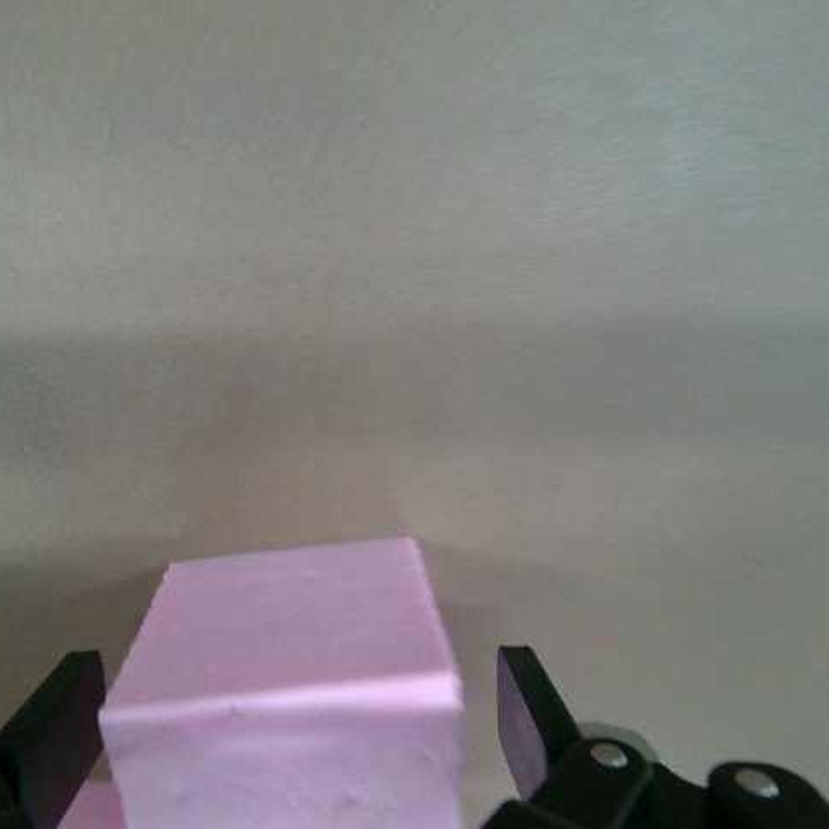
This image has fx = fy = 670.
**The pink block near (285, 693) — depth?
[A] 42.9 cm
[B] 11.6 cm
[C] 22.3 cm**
[B]

